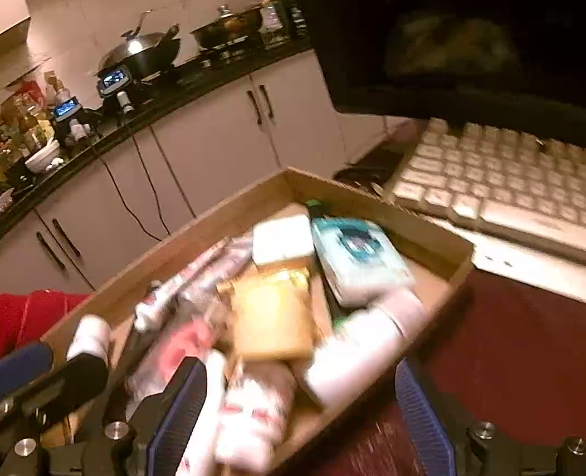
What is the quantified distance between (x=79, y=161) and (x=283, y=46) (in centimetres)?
80.9

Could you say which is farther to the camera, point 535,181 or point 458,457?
point 535,181

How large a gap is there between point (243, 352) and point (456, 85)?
291mm

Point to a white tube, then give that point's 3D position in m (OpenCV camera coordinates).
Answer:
(361, 350), at (0.034, 0.056, 0.162)

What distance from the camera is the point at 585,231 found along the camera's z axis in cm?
18.1

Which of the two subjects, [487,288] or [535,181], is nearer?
[487,288]

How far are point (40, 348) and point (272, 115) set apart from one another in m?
1.125

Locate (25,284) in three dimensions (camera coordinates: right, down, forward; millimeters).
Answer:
(-694, 101, 684)

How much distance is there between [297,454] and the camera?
14.2 cm

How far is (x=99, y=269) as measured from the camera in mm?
839

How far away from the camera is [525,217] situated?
0.690ft

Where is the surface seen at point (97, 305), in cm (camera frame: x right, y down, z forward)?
(-16.8, 5.4, 25.6)

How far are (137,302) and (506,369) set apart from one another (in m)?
0.288

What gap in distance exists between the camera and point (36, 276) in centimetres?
70.5

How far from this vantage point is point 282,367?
16.8 centimetres

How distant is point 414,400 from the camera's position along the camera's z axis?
0.304 feet

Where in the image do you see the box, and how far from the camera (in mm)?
(389, 211), 243 mm

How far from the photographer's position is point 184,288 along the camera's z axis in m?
0.242

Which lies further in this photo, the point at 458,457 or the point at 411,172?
the point at 411,172
